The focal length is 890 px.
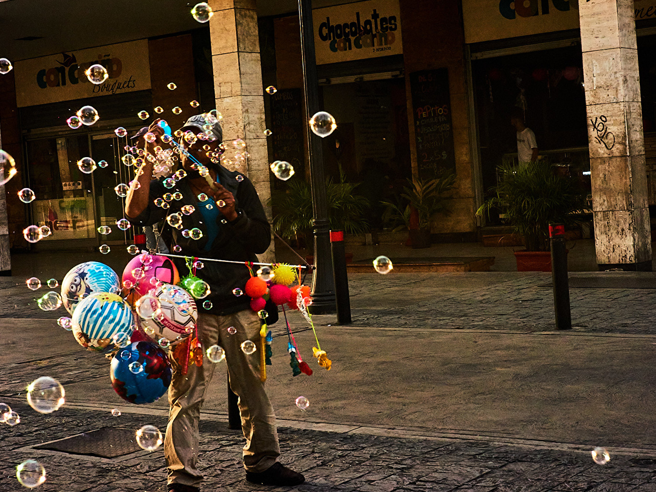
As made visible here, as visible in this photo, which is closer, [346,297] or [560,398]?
[560,398]

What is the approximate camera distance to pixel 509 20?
17.0 metres

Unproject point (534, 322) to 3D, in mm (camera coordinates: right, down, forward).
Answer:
(2063, 761, 8866)

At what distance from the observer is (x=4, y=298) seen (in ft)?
47.3

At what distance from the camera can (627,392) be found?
19.7 ft

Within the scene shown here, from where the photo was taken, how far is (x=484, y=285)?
11.8 metres

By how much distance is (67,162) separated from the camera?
2374cm

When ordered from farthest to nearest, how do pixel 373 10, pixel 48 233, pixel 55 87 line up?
pixel 55 87
pixel 373 10
pixel 48 233

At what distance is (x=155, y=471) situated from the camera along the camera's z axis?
16.4ft

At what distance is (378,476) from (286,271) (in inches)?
47.4

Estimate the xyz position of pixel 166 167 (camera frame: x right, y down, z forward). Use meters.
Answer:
(-0.85, -0.41, 4.66)

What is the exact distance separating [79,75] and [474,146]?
1095 centimetres

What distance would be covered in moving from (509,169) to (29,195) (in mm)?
8541

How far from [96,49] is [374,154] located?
829cm

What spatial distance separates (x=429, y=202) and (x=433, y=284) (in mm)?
5595

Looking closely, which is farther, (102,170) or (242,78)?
(102,170)

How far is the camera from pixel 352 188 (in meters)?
16.2

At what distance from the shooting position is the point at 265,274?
188 inches

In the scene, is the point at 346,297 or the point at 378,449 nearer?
the point at 378,449

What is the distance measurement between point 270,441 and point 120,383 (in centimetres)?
85

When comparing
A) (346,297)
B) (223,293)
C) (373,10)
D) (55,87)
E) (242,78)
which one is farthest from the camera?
(55,87)

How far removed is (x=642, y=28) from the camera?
52.3ft

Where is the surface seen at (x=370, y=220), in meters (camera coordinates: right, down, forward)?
(0.92, -0.55, 19.06)
